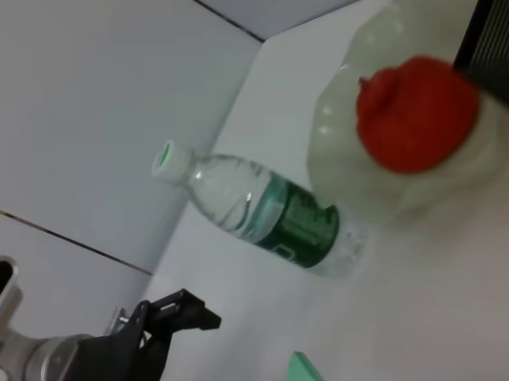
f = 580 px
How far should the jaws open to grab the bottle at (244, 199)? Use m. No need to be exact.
0.06 m

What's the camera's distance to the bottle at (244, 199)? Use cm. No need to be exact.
43 cm

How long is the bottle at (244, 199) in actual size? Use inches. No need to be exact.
7 in

